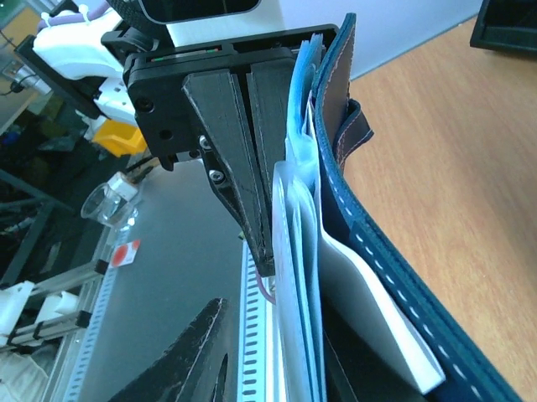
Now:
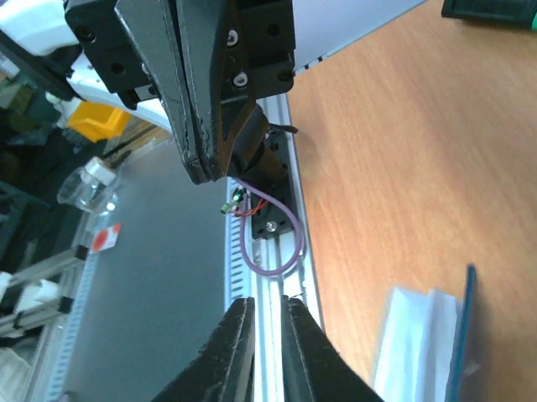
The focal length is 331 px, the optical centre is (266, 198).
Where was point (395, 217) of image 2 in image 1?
[417, 254]
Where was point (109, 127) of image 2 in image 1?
[133, 144]
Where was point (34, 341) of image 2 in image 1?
[53, 350]
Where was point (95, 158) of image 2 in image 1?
[118, 173]
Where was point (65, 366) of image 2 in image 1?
[80, 381]
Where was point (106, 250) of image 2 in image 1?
[124, 266]
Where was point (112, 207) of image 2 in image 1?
[132, 222]
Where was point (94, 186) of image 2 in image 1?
[116, 201]
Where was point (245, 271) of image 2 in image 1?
[261, 300]
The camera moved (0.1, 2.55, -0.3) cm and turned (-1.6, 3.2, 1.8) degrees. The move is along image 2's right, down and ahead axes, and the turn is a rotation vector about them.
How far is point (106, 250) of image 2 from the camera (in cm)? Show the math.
In image 1: (124, 266)
Lens distortion: small
Without the rotation = (124, 266) rotated by (1.6, -3.2, -1.8) degrees = (105, 263)
Parallax in y = 263 - 250 = 13 px
Pixels from centre = 263 - 198 = 65 px
Depth = (focal length × move down - pixels from centre × move ahead) / parallax = (331 × 2.55 - 65 × (-0.3)) / 13 = (844.05 - (-19.5)) / 13 = 863.55 / 13 = 66.4 cm
